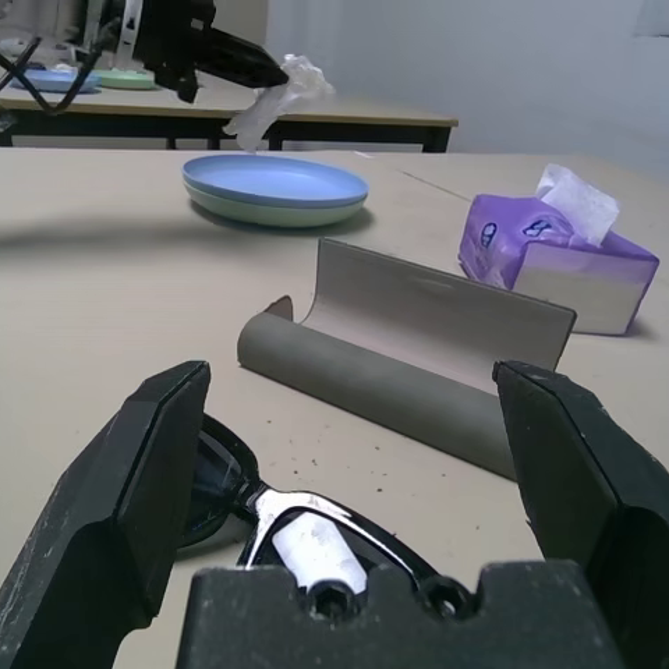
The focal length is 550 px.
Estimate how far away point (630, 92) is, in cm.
149.8
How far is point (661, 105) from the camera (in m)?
1.435
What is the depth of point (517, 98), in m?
1.820
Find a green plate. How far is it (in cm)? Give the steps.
Pixel: (275, 212)
Edges: (194, 201), (350, 216)
Apparent size = sqrt((350 - 194)^2 + (216 - 201)^2) = 157 px
Physical size: about 14.5 cm
Depth = focal length * physical size / apparent size = 550 * 14.5 / 157 = 50.8 cm
